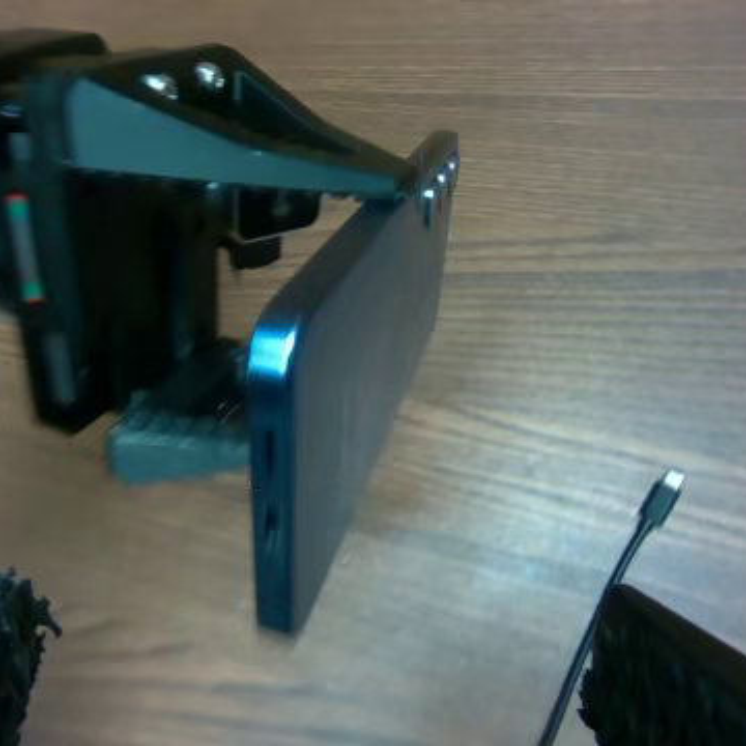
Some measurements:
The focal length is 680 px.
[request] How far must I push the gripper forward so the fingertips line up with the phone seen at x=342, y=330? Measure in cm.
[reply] Approximately 4.5 centimetres.
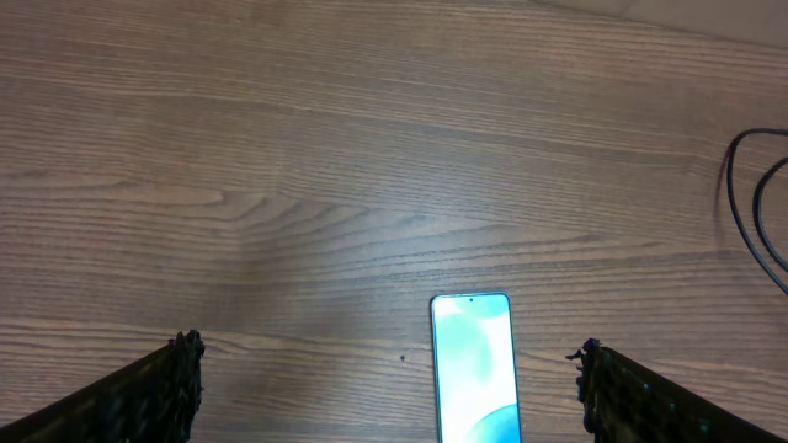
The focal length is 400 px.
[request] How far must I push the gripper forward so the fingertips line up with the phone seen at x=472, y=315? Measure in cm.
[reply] Approximately 22.3 centimetres.
